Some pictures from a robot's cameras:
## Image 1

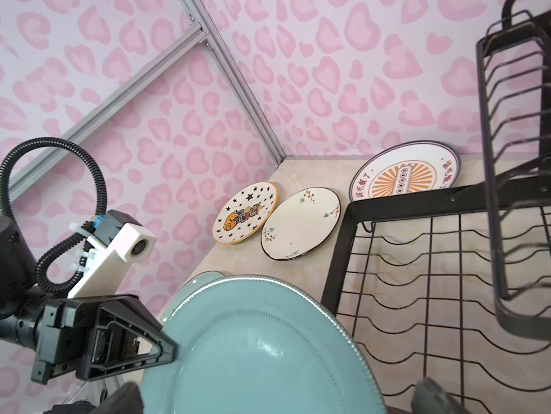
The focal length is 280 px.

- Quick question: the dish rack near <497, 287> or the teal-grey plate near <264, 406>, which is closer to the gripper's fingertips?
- the dish rack
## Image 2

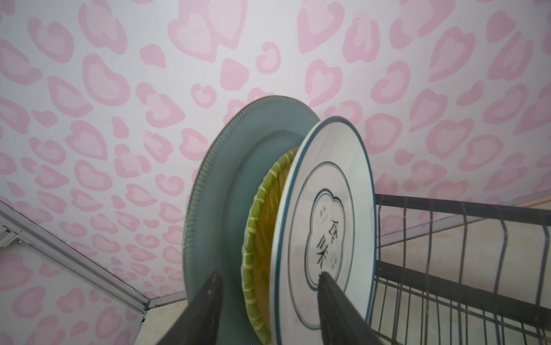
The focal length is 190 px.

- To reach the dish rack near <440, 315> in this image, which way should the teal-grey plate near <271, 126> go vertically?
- down
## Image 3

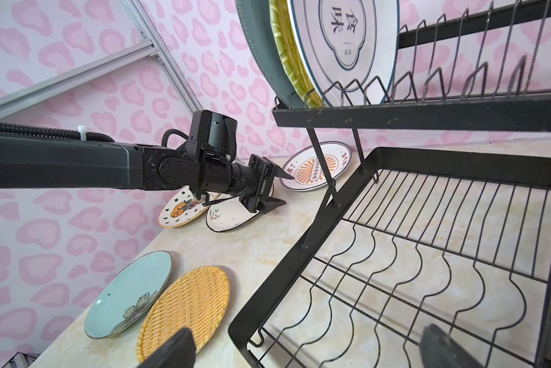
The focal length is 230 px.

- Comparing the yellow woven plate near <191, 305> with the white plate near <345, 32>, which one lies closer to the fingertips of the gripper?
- the white plate
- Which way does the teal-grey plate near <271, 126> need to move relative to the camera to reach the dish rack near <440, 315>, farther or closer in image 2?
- farther
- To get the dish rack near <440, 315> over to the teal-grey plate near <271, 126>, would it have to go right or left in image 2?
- left
